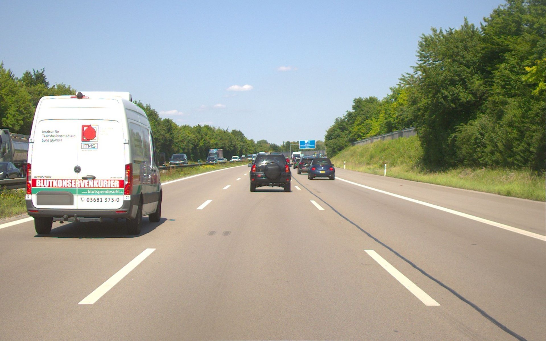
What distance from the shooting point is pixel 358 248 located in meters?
16.2

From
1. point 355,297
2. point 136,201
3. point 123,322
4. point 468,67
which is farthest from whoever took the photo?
point 468,67

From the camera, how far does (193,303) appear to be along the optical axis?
33.0 feet

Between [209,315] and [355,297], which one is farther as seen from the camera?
[355,297]

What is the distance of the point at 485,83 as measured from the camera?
63.0 m

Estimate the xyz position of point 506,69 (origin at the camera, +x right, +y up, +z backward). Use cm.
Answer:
(1361, 561, -5646)

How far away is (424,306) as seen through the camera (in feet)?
32.9

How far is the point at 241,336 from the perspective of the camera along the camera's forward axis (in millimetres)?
8187

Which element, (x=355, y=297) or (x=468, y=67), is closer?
(x=355, y=297)

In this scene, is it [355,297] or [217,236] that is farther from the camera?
[217,236]

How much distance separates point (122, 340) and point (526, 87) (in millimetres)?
50316

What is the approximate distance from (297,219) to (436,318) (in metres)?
14.0

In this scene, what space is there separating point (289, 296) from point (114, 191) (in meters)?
6.19

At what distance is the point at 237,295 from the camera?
1062 cm

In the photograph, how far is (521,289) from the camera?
11365mm

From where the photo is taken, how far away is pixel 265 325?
8.68 meters

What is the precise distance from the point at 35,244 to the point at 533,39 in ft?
140

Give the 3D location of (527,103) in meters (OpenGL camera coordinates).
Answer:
(13.53, 3.32, -51.48)

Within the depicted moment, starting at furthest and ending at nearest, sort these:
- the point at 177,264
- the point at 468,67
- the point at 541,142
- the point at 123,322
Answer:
the point at 468,67 → the point at 541,142 → the point at 177,264 → the point at 123,322

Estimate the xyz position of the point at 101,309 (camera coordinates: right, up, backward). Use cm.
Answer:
(-167, -140, -960)

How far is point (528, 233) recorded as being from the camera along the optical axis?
19.7m

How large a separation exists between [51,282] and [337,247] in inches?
250

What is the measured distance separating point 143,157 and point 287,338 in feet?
34.5
